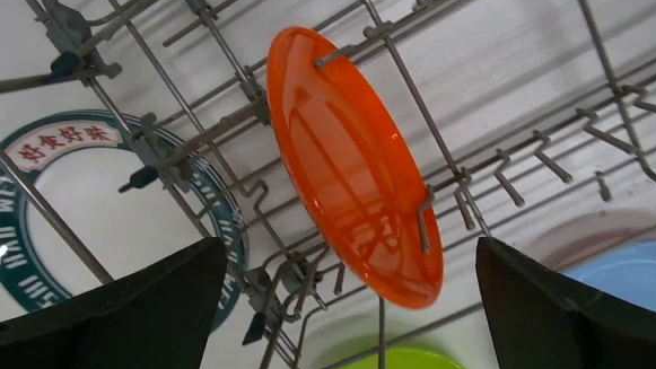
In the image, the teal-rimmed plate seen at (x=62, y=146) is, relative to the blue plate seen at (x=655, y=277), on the left.
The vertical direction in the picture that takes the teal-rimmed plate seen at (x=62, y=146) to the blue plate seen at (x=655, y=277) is down.
